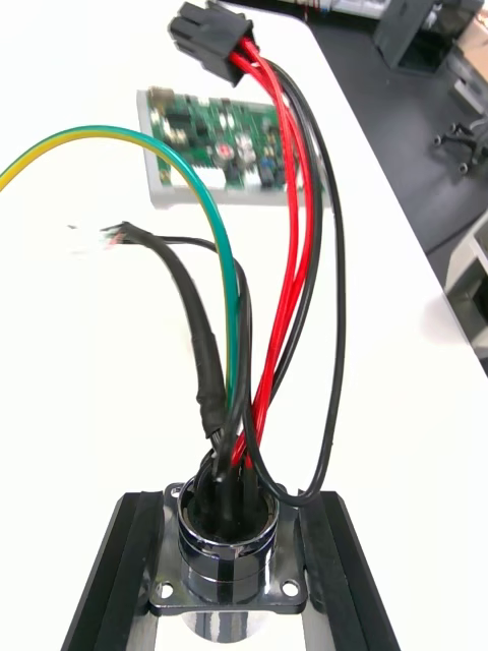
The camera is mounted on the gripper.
Q1. How far does the surface at 270,548 lie from the point of view of this shot? Tell me briefly.
A1. That's 0.098 m.

Q2. Tell me the distance between the camera and the surface at 106,33. Tell me briefly.
A2. It's roughly 0.687 m from the lens.

Q3. I need to know: is the surface at 112,33 over 0.46 m from the camera?
A3. yes

Q4. Compare the surface at 412,240 with the surface at 297,454: which one is closer to the camera? Tell me briefly.
A4. The surface at 297,454, by the look of it.

Q5. Could you estimate how far the surface at 45,575 is from the camera? Tell me briefly.
A5. That's 0.318 m.

